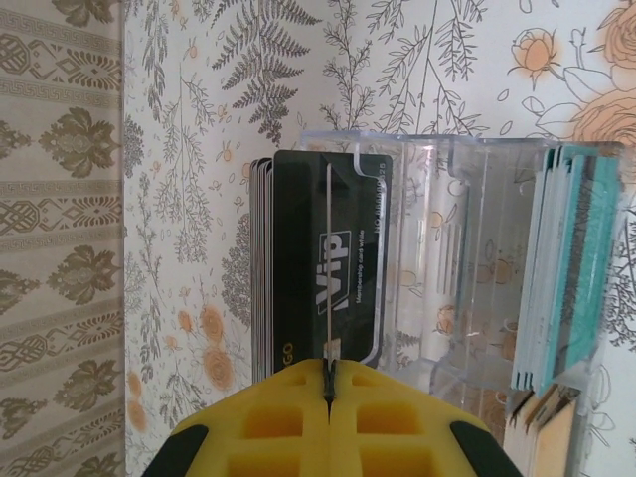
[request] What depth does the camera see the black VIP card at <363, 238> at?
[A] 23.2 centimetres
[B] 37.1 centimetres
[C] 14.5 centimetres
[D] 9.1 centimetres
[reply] [C]
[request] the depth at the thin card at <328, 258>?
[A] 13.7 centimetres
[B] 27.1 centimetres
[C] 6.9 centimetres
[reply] [A]
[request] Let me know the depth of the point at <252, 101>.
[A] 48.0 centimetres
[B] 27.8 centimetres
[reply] [B]
